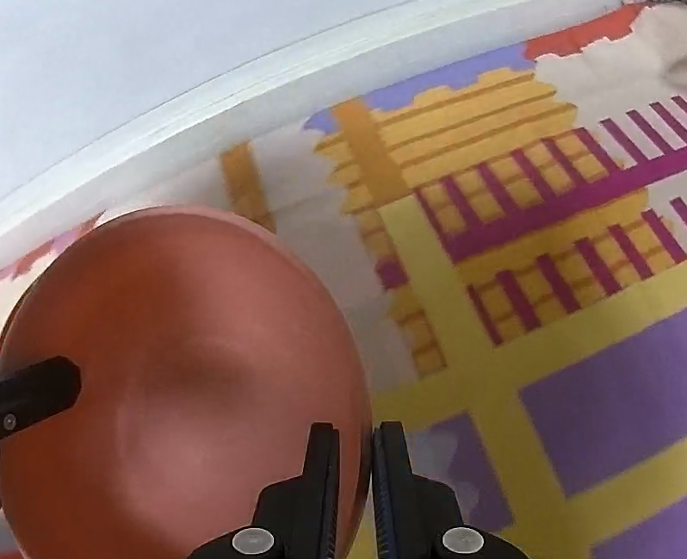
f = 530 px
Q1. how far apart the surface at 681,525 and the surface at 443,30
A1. Approx. 0.351 metres.

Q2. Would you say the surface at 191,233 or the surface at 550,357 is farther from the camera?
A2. The surface at 550,357.

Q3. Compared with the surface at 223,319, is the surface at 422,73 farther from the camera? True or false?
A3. True.

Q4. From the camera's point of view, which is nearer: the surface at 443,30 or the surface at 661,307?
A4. The surface at 661,307.

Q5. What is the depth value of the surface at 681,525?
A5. Approx. 0.191 metres.

